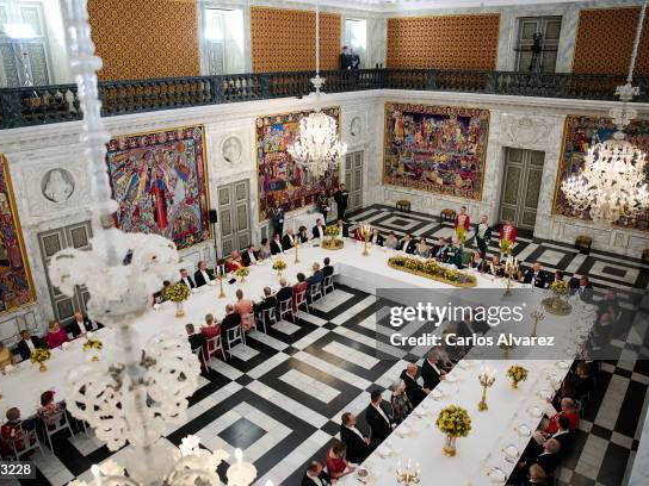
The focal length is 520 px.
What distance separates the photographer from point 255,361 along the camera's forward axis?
10.1m

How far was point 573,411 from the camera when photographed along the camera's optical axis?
6.99 metres

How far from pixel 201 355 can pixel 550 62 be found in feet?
43.9

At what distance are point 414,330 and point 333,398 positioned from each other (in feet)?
9.84

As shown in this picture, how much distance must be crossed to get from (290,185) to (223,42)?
458 centimetres

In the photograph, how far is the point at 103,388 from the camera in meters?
2.85

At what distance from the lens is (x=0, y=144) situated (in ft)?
30.4

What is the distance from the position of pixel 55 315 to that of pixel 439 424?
27.9ft

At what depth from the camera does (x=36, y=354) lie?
311 inches

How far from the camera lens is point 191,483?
10.7 feet

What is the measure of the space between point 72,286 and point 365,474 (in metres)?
4.67

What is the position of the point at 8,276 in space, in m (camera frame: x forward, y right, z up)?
(9.97, -6.19, -0.67)

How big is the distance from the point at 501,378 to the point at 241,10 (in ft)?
36.9

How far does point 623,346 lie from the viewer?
35.1 ft

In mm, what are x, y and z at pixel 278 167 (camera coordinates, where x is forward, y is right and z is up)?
(15577, -1390, 2286)

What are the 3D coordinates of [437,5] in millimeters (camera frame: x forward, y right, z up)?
(17315, 3745, 7917)

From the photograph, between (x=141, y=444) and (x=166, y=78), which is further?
(x=166, y=78)

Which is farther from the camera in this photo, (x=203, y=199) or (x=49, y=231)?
(x=203, y=199)

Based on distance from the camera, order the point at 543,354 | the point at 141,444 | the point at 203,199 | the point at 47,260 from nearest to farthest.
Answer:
1. the point at 141,444
2. the point at 543,354
3. the point at 47,260
4. the point at 203,199

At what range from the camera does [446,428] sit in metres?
6.12

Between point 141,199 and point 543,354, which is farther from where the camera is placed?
point 141,199

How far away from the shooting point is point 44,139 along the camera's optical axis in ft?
32.4

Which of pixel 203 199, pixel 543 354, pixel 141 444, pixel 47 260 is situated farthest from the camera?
pixel 203 199
